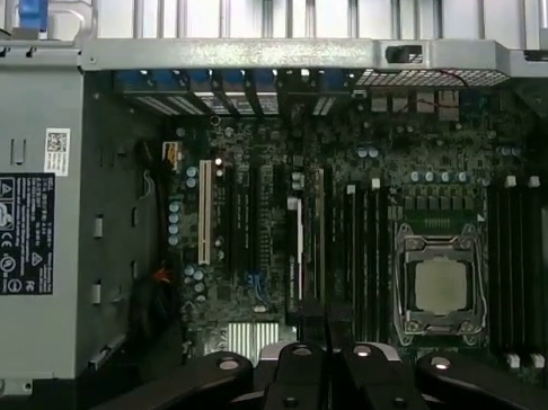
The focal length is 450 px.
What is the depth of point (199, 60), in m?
0.236
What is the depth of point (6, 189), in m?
0.235
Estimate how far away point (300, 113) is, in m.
0.359
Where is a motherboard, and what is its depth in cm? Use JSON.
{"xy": [358, 206], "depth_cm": 38.1}
